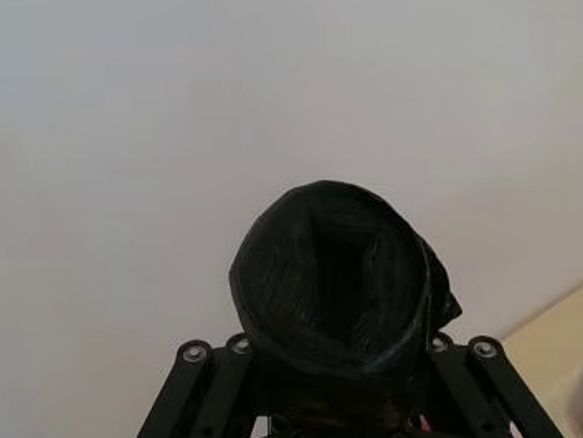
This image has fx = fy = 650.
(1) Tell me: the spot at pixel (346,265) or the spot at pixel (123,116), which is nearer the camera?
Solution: The spot at pixel (346,265)
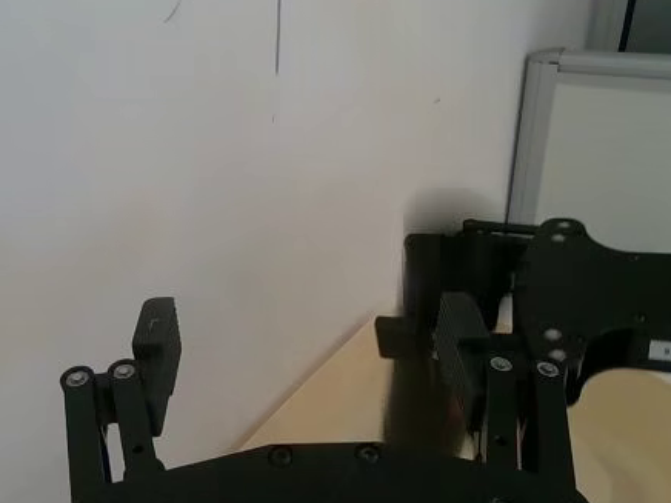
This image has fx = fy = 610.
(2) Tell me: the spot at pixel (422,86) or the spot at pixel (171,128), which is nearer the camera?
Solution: The spot at pixel (171,128)
